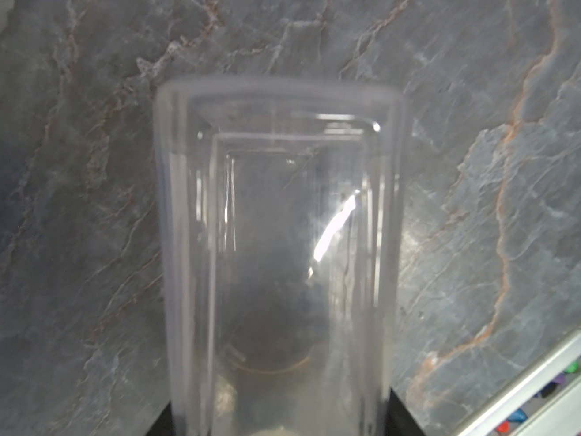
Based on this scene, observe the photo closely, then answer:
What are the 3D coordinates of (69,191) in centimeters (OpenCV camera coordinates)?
(-8.9, -1.0, 11.7)

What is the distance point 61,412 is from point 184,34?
15.7 cm

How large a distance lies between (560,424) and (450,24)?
0.582 ft

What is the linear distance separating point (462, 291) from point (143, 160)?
14.5 centimetres

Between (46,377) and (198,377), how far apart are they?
0.066m

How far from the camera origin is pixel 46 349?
0.119 meters

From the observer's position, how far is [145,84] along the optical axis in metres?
0.117

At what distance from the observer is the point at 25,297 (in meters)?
0.118

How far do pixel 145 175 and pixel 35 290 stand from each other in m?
0.065

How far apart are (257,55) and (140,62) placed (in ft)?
0.150

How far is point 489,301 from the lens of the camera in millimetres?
133

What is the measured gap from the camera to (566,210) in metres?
0.134

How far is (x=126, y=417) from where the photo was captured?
0.406 feet

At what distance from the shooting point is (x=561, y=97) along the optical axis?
0.428 ft

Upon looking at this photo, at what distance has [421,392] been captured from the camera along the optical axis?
13.4 cm

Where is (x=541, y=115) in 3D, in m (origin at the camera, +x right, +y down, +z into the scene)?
(0.104, -0.039, 0.130)

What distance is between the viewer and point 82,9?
0.114 metres

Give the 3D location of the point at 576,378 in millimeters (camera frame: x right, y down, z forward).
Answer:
(133, 70, 142)
